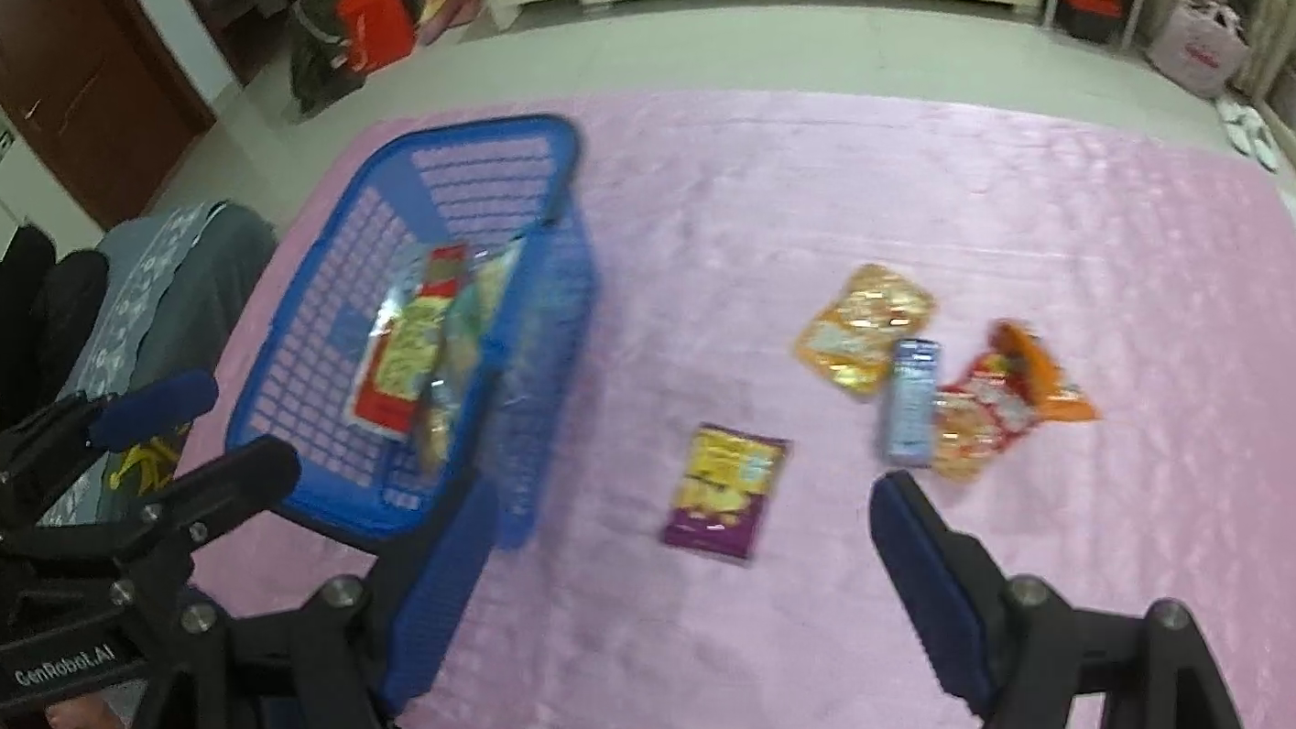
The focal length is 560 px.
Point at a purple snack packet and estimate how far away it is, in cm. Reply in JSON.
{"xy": [724, 493], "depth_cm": 29.6}
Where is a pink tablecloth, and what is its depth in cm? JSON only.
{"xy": [956, 217], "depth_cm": 37.7}
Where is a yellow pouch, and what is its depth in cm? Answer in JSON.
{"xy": [865, 322], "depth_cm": 34.3}
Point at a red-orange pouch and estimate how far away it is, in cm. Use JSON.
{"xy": [1002, 399], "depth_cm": 29.5}
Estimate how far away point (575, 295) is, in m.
0.338
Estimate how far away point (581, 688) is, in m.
0.253
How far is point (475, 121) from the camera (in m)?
0.327
